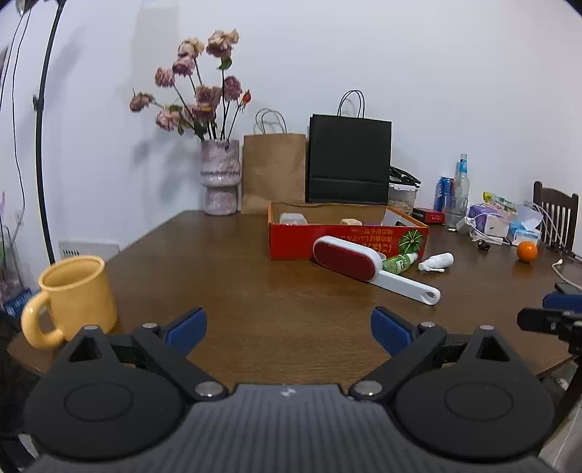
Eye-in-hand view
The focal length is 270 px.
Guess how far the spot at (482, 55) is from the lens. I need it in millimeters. 710 mm
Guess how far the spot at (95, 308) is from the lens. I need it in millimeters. 244 mm
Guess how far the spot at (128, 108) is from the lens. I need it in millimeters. 819 mm
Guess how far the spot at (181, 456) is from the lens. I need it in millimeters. 36 mm
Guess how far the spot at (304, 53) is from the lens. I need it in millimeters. 767 mm
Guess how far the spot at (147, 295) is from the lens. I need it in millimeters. 360 mm
